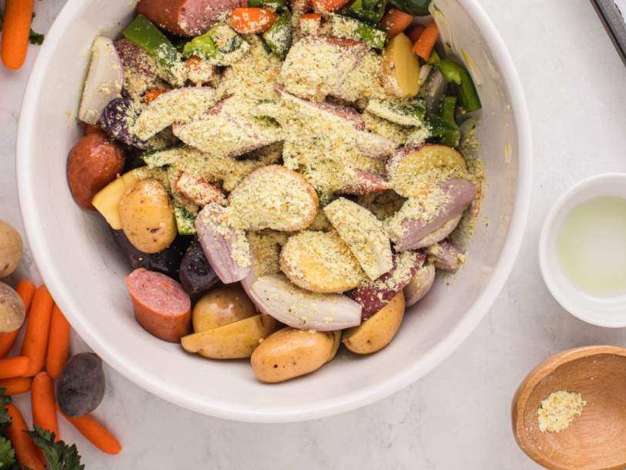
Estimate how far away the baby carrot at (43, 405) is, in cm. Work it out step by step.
Edges: (41, 371), (48, 431)
Real size ≈ 3.9 cm
Apparent size = sqrt((48 - 41)^2 + (431 - 371)^2) = 60 px
Focal length ≈ 1470 px
Depth = focal length * real size / apparent size = 1470 * 3.9 / 60 = 95.5 cm
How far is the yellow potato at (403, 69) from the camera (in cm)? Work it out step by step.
Edges: (399, 33), (407, 98)
Real size ≈ 3.9 cm
Apparent size = sqrt((407 - 399)^2 + (98 - 33)^2) = 65 px
Depth = focal length * real size / apparent size = 1470 * 3.9 / 65 = 88.2 cm
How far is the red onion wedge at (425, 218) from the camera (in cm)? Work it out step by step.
Edges: (395, 248), (470, 179)
Real size ≈ 5.9 cm
Apparent size = sqrt((470 - 395)^2 + (248 - 179)^2) = 102 px
Depth = focal length * real size / apparent size = 1470 * 5.9 / 102 = 85.0 cm
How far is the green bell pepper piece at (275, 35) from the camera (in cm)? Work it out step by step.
Edges: (290, 17), (265, 45)
Real size ≈ 2.2 cm
Apparent size = sqrt((290 - 265)^2 + (45 - 17)^2) = 38 px
Depth = focal length * real size / apparent size = 1470 * 2.2 / 38 = 85.1 cm
